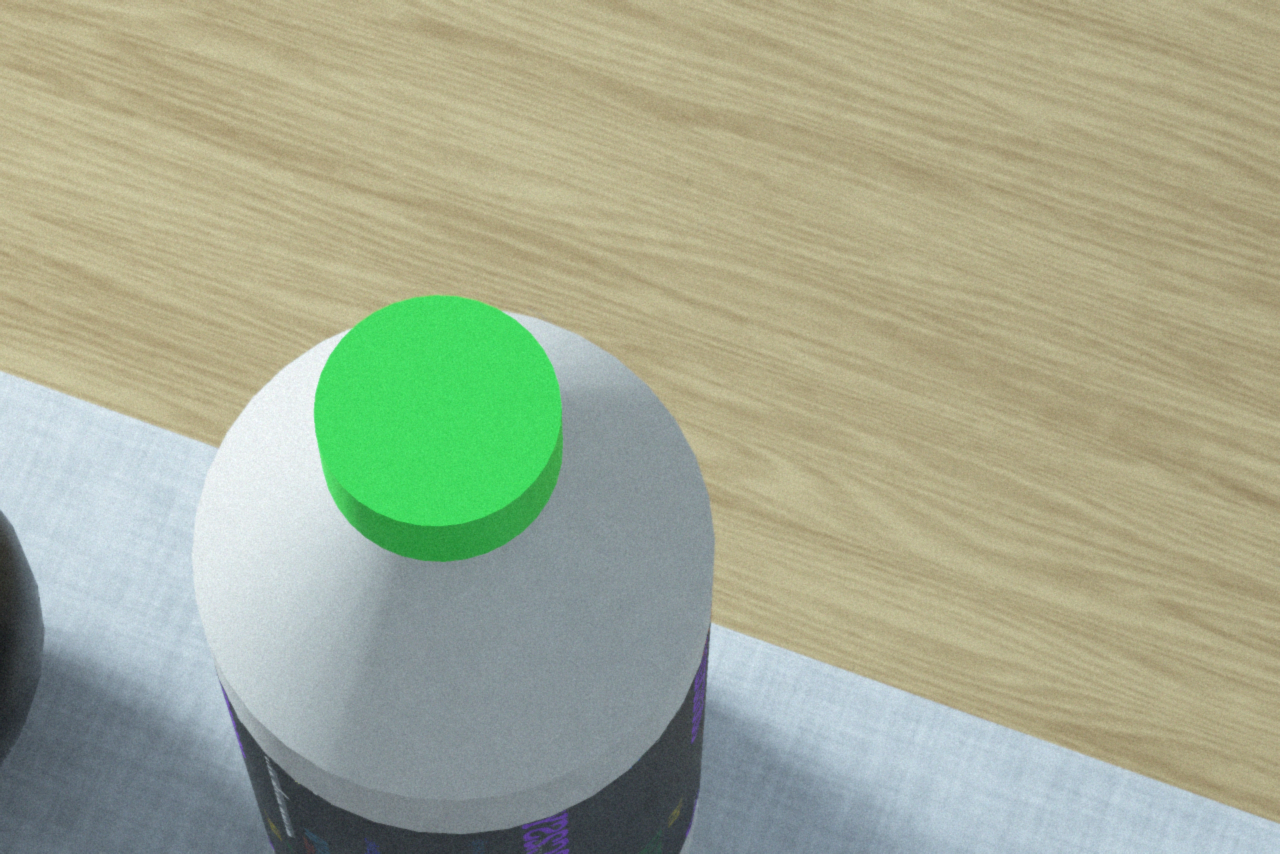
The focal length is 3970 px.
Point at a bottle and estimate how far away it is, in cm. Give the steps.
Position in the image: (461, 593)
Edges: (194, 574), (712, 574)
Apparent size = 712 − 194 = 518 px
Physical size ≈ 6.8 cm
Depth = focal length × physical size / apparent size = 3970 × 6.8 / 518 = 52.1 cm
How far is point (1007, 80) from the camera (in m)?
1.593
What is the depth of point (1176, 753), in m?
1.492
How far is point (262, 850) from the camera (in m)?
0.631
